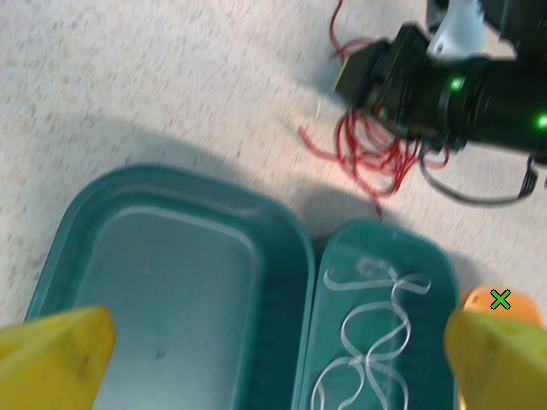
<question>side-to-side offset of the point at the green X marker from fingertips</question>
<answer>Right by 0.255m.</answer>
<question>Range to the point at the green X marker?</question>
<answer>0.377m.</answer>
